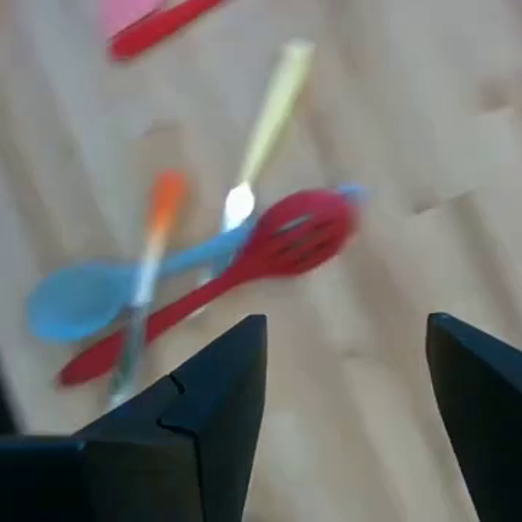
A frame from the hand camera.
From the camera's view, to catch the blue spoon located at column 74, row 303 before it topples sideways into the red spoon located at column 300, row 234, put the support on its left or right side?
Right
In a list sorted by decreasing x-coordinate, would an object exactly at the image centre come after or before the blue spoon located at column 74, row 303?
Before
